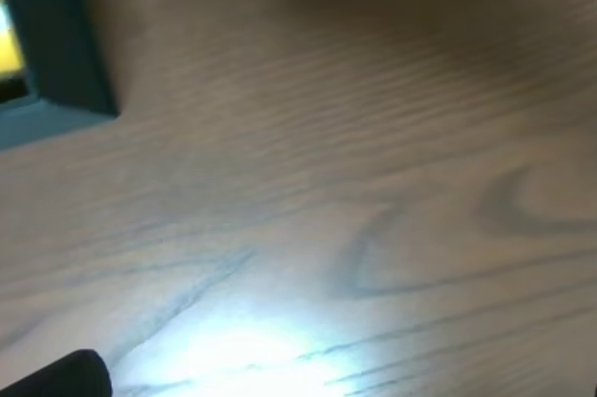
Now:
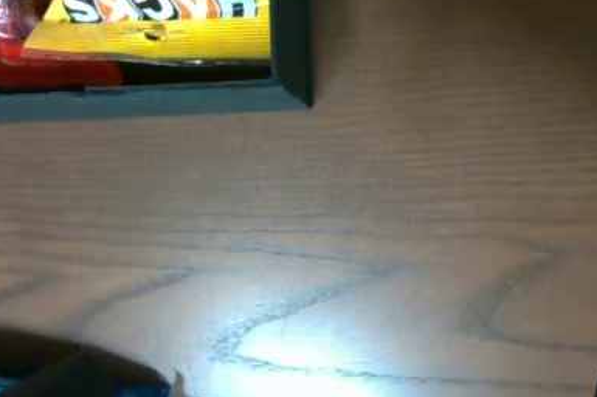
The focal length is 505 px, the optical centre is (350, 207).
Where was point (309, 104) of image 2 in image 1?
[114, 113]
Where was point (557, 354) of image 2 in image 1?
[425, 293]
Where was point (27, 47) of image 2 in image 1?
out of view
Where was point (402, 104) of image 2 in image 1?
[212, 92]
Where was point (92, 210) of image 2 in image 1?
out of view
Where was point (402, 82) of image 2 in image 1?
[206, 70]
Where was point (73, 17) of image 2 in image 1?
out of view
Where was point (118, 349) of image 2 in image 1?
out of view
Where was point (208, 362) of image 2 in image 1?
out of view
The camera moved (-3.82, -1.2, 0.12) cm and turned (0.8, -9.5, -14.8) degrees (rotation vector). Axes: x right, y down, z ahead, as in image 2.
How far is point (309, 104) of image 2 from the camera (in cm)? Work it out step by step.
Match in image 1: (114, 113)
Lens distortion: small
Without the rotation = (114, 113) rotated by (-0.8, 9.5, 14.8) degrees = (238, 82)
Shift in x = 238 - 309 = -71 px
Pixels from centre = 238 - 350 = -112 px
Depth = (focal length × move right - pixels from centre × move ahead) / shift = (505 × (-3.82) - (-112) × 0.12) / (-71) = (-1929.1 - (-13.44)) / (-71) = -1915.66 / (-71) = 27.0 cm
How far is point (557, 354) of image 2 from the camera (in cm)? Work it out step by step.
Match in image 1: (425, 293)
Lens distortion: small
Without the rotation = (425, 293) rotated by (-0.8, 9.5, 14.8) degrees = (486, 331)
Shift in x = 486 - 557 = -71 px
Pixels from centre = 486 - 350 = 136 px
Depth = (focal length × move right - pixels from centre × move ahead) / shift = (505 × (-3.82) - 136 × 0.12) / (-71) = (-1929.1 - 16.32) / (-71) = -1945.42 / (-71) = 27.4 cm
